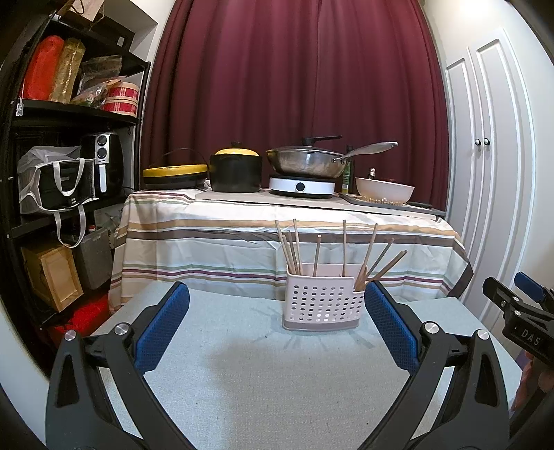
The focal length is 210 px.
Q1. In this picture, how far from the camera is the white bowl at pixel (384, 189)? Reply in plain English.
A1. Depth: 25.2 inches.

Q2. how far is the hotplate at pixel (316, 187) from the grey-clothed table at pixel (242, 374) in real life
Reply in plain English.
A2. 23.4 inches or so.

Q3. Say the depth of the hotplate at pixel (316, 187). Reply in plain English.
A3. Roughly 27.9 inches from the viewpoint.

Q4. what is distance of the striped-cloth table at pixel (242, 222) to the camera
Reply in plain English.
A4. 24.4 inches or so.

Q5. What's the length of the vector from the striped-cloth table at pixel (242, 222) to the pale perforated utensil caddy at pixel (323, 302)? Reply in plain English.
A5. The distance is about 12.9 inches.

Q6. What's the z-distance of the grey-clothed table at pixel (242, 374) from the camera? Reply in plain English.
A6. 12.1 inches from the camera.

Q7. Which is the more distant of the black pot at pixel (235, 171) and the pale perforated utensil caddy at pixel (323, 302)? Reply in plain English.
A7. The farther one is the black pot.

